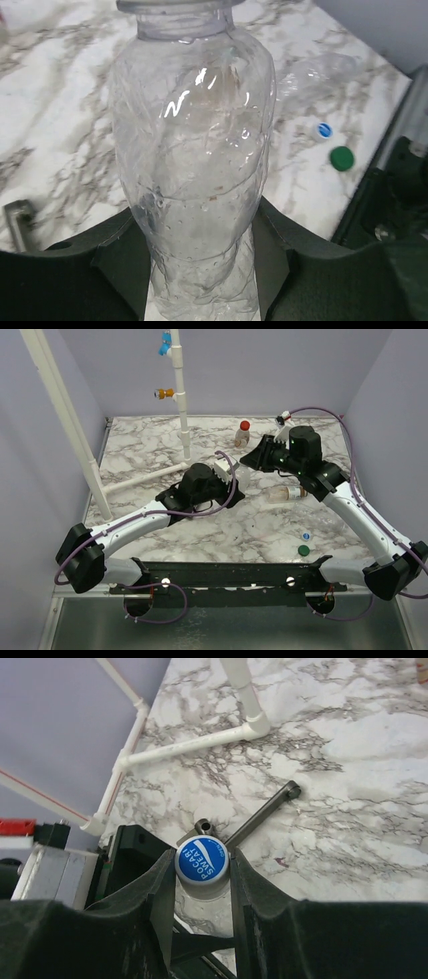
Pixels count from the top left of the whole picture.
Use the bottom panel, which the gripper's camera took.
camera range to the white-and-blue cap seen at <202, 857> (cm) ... 13.5
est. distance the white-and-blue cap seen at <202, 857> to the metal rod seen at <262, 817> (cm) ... 32.6
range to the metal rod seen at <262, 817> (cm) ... 44.9
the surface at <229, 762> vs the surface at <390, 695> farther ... surface at <229, 762>
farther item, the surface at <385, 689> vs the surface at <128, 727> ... surface at <128, 727>
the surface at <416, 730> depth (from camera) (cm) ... 35.2
